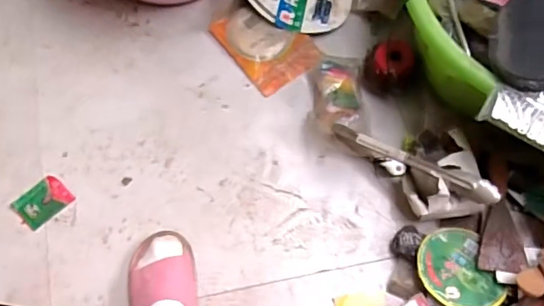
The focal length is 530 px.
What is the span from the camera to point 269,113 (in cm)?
92.2

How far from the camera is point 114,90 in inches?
37.01

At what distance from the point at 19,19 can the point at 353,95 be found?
623mm

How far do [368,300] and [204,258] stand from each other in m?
0.258

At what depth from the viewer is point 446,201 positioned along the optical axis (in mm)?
763

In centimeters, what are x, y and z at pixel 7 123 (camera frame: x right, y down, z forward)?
(-44.2, -4.6, 93.1)

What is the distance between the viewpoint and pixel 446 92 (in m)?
0.853

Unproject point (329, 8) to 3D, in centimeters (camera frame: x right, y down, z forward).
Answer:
(10.5, -25.6, 98.6)

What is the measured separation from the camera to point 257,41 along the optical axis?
0.965 metres

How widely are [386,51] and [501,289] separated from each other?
0.410 metres

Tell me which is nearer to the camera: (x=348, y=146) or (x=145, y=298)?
(x=145, y=298)

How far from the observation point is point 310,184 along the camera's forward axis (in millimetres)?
866

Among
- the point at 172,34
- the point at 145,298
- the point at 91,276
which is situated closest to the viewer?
the point at 145,298

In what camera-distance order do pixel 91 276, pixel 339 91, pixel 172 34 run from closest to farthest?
pixel 91 276 < pixel 339 91 < pixel 172 34

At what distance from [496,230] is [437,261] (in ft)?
0.332

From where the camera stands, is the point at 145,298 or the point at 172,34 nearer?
the point at 145,298

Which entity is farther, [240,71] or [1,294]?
[240,71]

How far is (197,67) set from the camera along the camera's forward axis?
3.142 feet

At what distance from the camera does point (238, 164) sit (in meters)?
0.890

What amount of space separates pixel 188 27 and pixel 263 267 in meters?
0.460

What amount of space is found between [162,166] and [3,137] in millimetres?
273

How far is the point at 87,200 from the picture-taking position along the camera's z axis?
867 millimetres

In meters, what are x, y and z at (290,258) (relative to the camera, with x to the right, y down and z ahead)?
(0.029, 0.165, 0.815)
